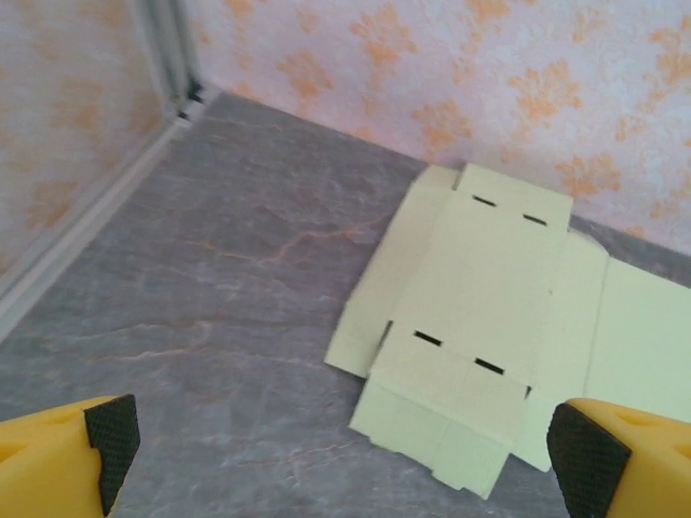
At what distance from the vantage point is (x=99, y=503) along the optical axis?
80 mm

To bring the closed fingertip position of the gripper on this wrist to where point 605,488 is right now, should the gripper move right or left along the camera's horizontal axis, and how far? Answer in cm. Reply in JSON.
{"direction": "right", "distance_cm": 4.7}

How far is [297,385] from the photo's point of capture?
30.1 centimetres

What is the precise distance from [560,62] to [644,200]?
0.16 metres

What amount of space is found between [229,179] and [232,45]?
0.15m

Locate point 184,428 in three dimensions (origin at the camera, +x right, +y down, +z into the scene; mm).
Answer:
(-103, 112, 279)

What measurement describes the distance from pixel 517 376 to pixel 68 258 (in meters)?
0.35

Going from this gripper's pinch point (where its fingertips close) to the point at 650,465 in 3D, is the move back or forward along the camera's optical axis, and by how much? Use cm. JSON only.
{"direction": "back", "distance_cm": 2.8}

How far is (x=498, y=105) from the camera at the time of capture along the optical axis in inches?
14.39

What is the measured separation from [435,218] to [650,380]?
196mm

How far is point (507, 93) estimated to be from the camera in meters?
0.35

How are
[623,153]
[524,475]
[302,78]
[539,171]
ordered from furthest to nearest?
[302,78], [539,171], [623,153], [524,475]

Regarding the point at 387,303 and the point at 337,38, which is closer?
the point at 387,303

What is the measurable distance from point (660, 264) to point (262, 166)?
380mm

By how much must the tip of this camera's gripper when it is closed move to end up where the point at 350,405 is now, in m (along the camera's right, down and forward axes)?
(0.006, 0.067, 0.204)

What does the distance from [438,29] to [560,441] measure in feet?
1.10

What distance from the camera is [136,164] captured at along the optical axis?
1.330 ft

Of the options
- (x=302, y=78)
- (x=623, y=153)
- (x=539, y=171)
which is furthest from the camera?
(x=302, y=78)

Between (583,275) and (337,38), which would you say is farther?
(337,38)

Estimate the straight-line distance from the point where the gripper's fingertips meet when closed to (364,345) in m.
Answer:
0.22

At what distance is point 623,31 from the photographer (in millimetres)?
290

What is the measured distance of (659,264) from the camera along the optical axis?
0.39 m

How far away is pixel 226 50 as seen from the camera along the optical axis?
43.3cm

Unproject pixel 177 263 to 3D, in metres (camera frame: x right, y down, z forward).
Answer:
(-0.131, 0.003, 0.342)

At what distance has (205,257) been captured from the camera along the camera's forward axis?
1.141 feet

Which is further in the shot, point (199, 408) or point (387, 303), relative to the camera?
point (387, 303)

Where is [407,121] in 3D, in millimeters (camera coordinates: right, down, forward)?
(66, -136, 415)
